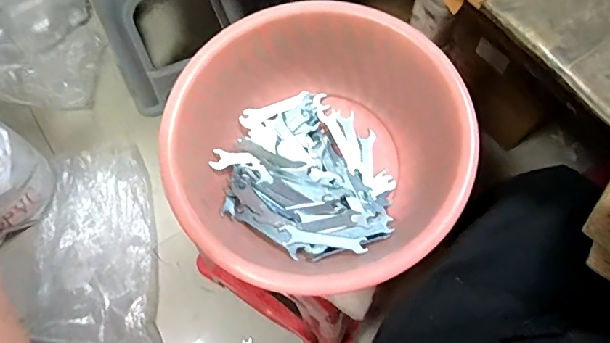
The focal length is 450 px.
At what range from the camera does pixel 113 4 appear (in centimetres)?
96.7

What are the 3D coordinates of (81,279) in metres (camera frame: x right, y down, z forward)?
(-0.531, 0.256, 1.116)

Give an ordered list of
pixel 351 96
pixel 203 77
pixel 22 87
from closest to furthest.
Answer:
pixel 203 77 → pixel 351 96 → pixel 22 87

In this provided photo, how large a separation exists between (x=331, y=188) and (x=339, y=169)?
0.035m

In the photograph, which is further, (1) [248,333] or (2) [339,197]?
(1) [248,333]

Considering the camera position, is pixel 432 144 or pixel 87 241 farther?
pixel 87 241

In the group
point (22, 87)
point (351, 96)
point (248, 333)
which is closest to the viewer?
point (351, 96)

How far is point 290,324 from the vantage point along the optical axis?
0.925 meters

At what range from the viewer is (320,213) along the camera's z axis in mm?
602

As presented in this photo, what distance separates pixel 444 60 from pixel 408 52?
0.171 ft

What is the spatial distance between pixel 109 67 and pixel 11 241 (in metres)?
0.511

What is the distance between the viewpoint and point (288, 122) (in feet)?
2.187

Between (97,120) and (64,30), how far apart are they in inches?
13.76

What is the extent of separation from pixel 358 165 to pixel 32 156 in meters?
0.900

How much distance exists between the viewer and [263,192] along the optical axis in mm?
616

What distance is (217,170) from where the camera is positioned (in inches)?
24.45

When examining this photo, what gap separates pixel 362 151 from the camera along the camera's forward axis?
662 mm

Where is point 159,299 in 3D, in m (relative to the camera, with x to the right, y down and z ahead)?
(-0.345, 0.302, 1.111)

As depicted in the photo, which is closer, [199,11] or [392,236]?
[392,236]

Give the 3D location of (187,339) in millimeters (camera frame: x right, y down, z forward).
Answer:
(-272, 391, 1092)

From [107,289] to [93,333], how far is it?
0.096 m

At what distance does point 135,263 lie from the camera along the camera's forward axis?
1115 millimetres

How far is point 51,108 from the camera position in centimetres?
132.9
